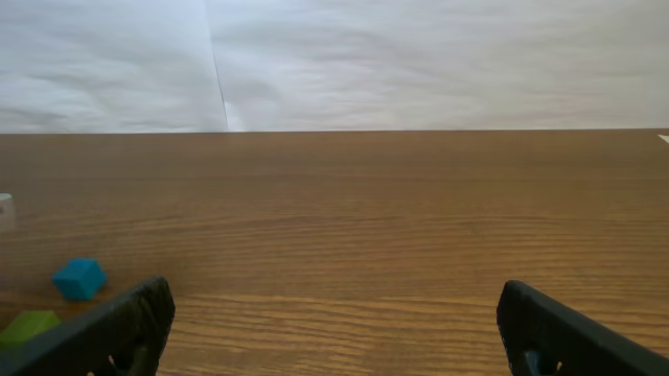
1. distance camera the blue cube at 78,279
A: 30.8cm
B: 105.2cm
C: 56.9cm
A
2. Given pixel 150,316 and pixel 277,320, return the one farther from the camera.
A: pixel 150,316
B: pixel 277,320
B
3. How much more distant than pixel 627,291 is pixel 52,31?
A: 26.0cm
B: 14.5cm
C: 83.6cm
D: 46.7cm
A
4. What is the distance between the camera and pixel 546,86?
A: 37.2cm
B: 87.8cm
C: 57.2cm
D: 24.2cm
C
5. which one closer to camera, pixel 122,343 or pixel 276,357?
A: pixel 122,343
B: pixel 276,357
A
6. Please estimate how far pixel 627,291 lies from the blue cube at 78,279.
A: 25.1cm
B: 49.8cm
B
